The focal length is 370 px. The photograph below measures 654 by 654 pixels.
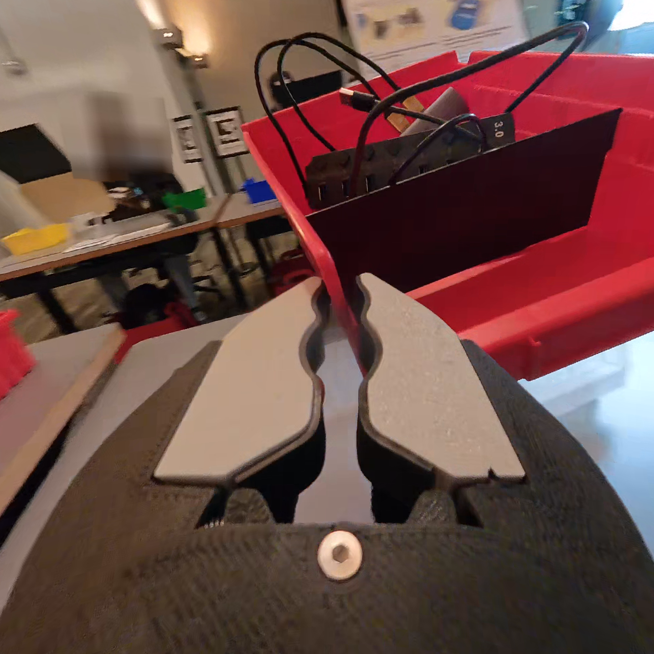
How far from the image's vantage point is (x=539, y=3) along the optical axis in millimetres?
3872

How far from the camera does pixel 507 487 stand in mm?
63

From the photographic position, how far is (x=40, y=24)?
3.520 metres

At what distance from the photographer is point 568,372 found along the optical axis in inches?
17.33

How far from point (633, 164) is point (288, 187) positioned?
259mm

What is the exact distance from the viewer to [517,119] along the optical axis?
0.275 metres

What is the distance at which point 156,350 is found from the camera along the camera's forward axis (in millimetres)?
740

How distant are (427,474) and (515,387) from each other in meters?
0.031

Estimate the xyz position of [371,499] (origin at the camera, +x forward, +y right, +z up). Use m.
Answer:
(0.367, 0.045, -0.165)

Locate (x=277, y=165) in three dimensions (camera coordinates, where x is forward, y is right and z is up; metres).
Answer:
(0.337, -0.046, 0.153)

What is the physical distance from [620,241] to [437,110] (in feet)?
0.598

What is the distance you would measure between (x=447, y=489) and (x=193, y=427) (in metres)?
0.049

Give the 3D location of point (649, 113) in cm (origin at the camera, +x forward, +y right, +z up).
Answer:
(18.2, 17.3, 11.5)

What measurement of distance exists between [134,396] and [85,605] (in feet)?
2.113

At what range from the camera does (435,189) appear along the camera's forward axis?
7.47 inches

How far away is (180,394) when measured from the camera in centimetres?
8.2

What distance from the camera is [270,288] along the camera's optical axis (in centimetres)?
214.6

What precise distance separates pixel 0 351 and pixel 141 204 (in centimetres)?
182.9
